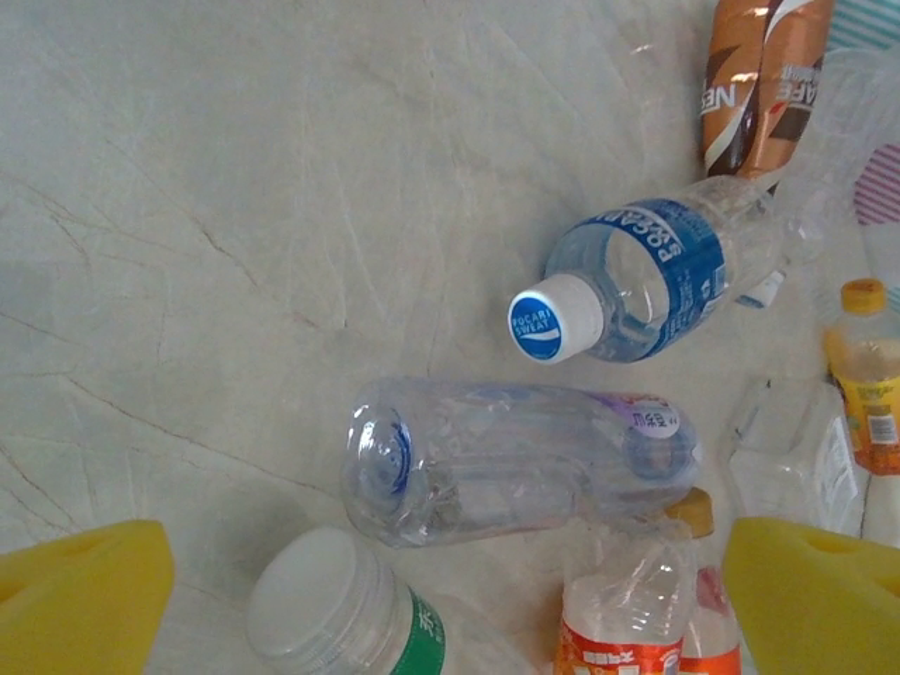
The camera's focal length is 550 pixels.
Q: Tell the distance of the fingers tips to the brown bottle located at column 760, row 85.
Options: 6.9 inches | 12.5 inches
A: 12.5 inches
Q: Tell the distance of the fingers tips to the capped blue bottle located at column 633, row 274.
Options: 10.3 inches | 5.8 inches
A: 5.8 inches
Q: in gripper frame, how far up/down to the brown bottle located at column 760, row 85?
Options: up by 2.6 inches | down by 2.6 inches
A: up by 2.6 inches
